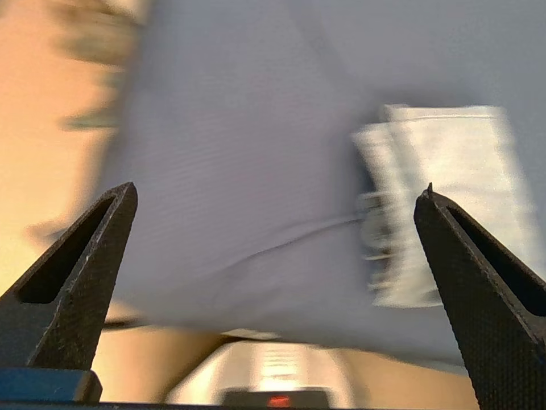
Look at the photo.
Can you tell how far the garment seen at column 458, row 171 is from the camera? Measure in centimetres.
53.4
Is pixel column 382, row 192 or pixel column 435, row 61 the nearer one?
pixel column 382, row 192
how far away is pixel column 516, row 125 from the camera in this shot
Measure in centimetres.
66.6
Tell me if pixel column 261, row 166 is nearer to the camera than 40 centimetres. True or false?
False
Pixel column 165, row 285: more than 100 centimetres from the lens or not? True or false?
False
Tell me the distance from the viewpoint to pixel column 238, row 107. Measure in centimetres.
50.9
i need the depth for pixel column 318, row 295
Measure in centimetres.
50.2
